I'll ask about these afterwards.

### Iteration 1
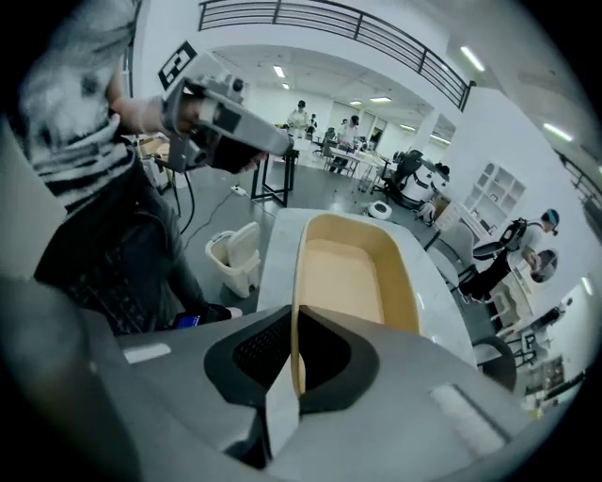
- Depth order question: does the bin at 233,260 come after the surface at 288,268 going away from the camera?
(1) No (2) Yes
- (2)
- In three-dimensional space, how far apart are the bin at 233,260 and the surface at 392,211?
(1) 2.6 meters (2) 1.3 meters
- (1)
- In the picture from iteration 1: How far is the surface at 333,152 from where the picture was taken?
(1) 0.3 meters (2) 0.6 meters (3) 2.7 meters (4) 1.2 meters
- (3)
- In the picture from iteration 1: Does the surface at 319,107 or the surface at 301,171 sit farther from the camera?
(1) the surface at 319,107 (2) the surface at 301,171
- (1)

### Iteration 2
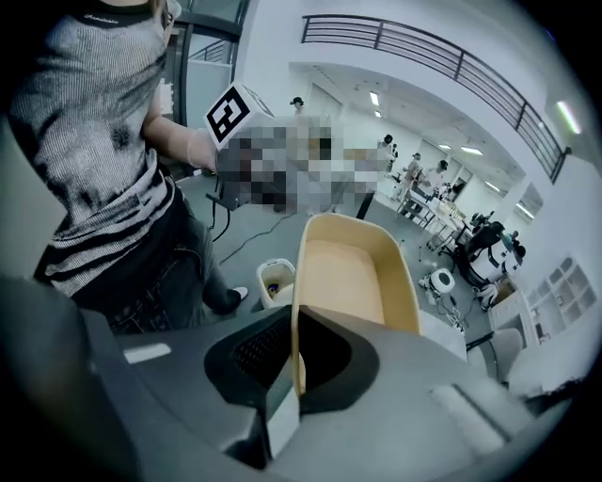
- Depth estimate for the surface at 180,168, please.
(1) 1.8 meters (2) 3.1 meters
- (1)

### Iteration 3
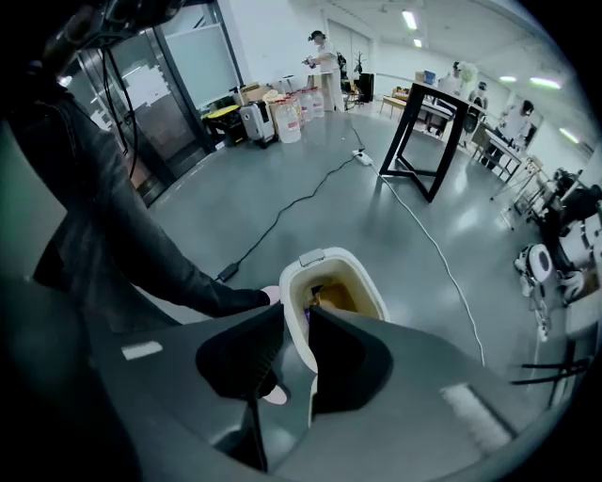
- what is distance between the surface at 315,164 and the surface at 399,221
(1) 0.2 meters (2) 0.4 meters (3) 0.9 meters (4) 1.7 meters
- (3)
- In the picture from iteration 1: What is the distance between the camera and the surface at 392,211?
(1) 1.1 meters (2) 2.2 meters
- (2)
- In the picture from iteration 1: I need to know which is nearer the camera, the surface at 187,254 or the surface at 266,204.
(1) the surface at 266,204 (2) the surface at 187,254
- (2)
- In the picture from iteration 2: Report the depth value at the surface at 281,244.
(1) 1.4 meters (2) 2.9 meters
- (1)
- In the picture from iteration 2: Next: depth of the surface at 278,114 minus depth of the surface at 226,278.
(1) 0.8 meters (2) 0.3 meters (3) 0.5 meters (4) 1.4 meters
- (4)
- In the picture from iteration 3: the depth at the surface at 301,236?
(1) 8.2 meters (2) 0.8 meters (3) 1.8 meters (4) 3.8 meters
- (2)
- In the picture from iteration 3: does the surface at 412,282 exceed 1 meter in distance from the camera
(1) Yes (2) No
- (2)
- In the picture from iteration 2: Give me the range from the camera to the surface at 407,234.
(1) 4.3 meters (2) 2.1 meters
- (2)
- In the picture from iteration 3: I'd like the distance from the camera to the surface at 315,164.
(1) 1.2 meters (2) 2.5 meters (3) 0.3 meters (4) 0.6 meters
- (1)
